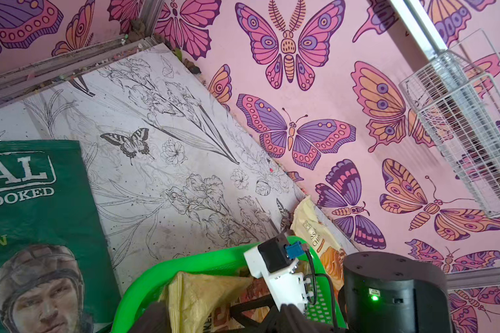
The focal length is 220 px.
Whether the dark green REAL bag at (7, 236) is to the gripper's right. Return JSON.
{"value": false}
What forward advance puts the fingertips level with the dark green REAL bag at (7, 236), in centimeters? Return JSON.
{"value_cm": 12.8}
